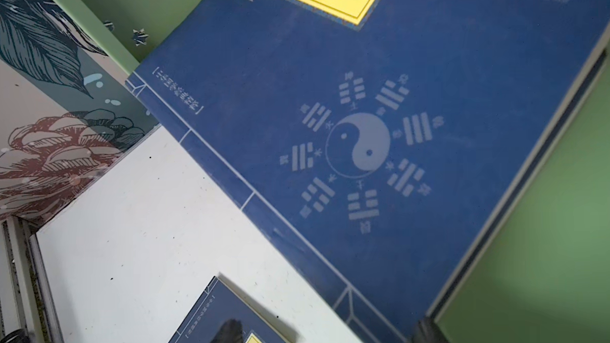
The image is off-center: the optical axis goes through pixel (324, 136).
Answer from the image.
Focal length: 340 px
the fingertips are the origin. camera axes are x right, y down, z forward. where is the shelved navy book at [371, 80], in m? (0.018, -0.071, 0.037)
